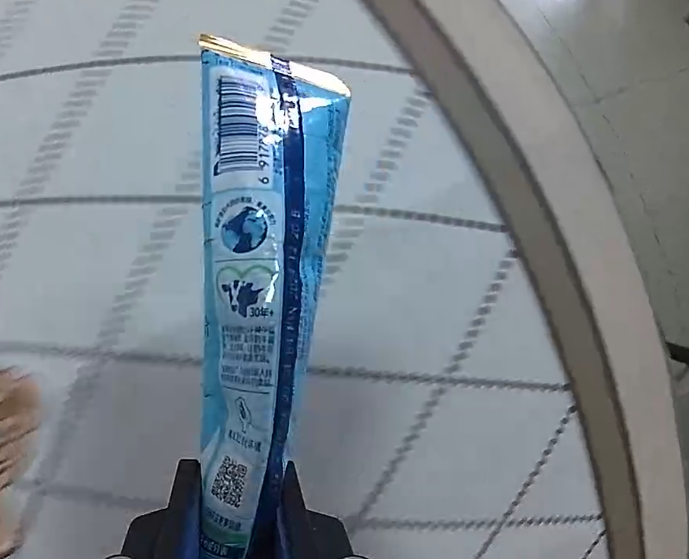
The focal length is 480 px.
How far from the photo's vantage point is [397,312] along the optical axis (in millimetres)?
173

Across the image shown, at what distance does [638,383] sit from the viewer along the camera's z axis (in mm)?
187

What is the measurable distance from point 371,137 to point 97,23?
0.121 meters

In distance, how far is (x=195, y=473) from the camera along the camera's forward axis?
0.095 m

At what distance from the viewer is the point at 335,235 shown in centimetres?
17.1

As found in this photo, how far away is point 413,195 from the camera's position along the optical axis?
0.575 feet

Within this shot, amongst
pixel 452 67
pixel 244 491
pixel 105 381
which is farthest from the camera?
pixel 452 67

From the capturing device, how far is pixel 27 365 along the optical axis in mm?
153

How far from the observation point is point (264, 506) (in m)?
0.090

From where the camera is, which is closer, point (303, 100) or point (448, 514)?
point (303, 100)

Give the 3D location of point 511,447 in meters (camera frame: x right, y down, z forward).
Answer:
(0.069, 0.063, 0.178)

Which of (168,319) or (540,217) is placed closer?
(168,319)

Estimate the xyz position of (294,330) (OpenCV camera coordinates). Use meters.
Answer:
(-0.010, 0.010, 0.091)

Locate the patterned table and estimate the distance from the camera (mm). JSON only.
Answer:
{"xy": [50, 148], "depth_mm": 158}

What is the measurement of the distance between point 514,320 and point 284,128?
0.126 meters

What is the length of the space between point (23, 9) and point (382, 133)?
16.7cm

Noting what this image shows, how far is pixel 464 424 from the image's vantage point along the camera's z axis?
0.175 metres

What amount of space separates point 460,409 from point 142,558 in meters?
0.133

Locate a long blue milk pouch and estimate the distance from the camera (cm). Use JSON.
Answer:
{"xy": [266, 258], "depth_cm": 8.9}
